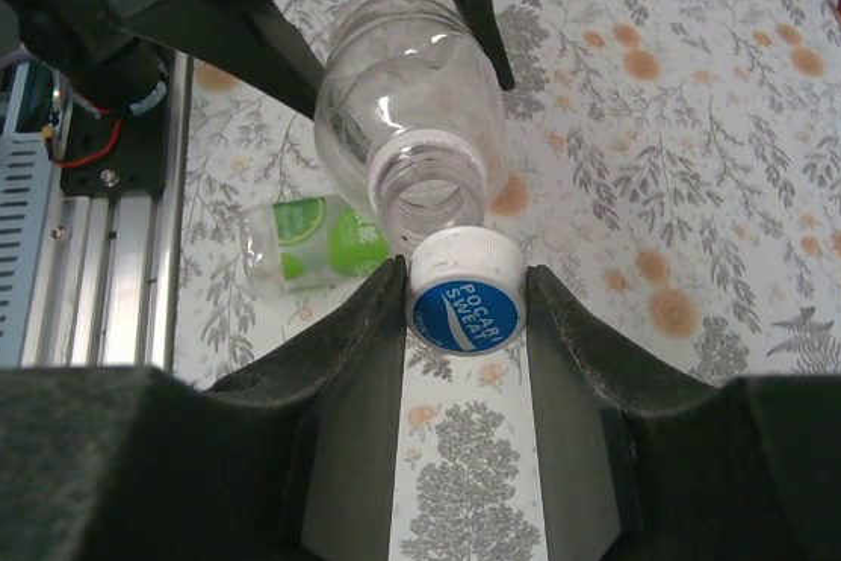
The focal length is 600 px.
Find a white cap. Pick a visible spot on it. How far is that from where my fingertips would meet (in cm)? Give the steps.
Where the fingertips would meet: pixel (467, 278), depth ≈ 14.9 cm
White cap: pixel (466, 278), depth ≈ 13.1 cm
Ahead = object depth − fingertip depth = 13.1 − 14.9 = -1.8 cm
Right of the fingertips ≈ 0.0 cm
Down from the fingertips ≈ -0.2 cm
Straight-line distance = √(ahead² + right² + down²) = √((-1.8)² + 0.0² + (-0.2)²) = 1.8 cm
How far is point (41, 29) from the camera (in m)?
0.366
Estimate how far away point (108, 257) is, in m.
0.436
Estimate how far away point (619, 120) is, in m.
0.570
